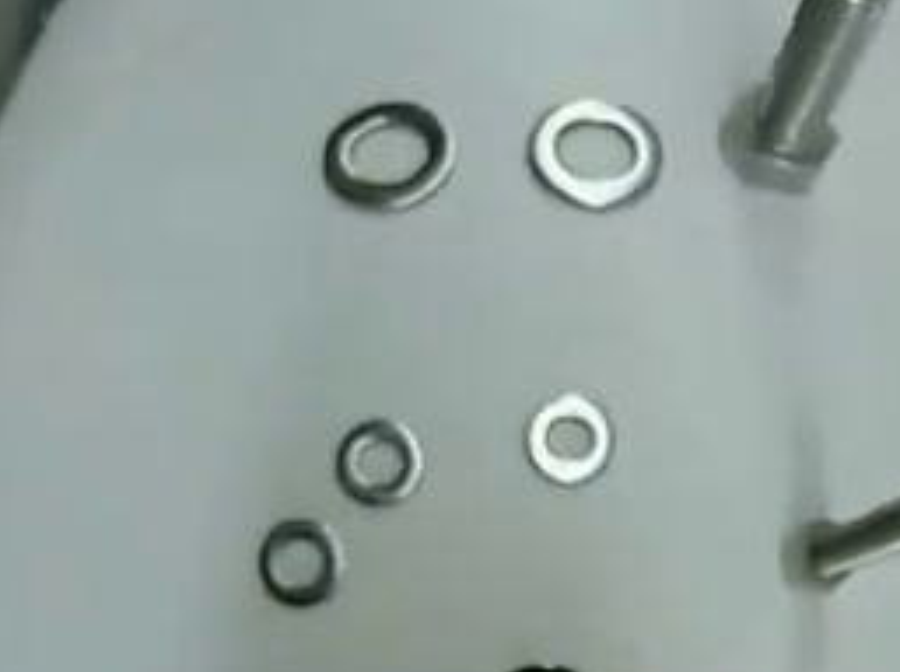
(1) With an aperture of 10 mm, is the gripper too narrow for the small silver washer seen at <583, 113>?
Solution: yes
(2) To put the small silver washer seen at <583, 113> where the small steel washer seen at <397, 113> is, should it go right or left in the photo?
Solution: left
